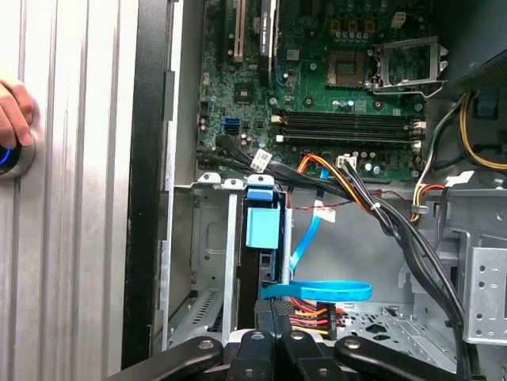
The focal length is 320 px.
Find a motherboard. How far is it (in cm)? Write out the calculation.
Position in the image: (328, 78)
Endpoints: (201, 83), (431, 91)
Size in pixels = √((431 - 201)² + (91 - 83)²) = 230 px
Real size ≈ 24.1 cm
Distance = focal length · real size / size in pixels = 320 · 24.1 / 230 = 33.5 cm
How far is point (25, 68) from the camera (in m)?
0.38
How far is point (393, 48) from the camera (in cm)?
33.3
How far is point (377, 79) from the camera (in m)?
0.33
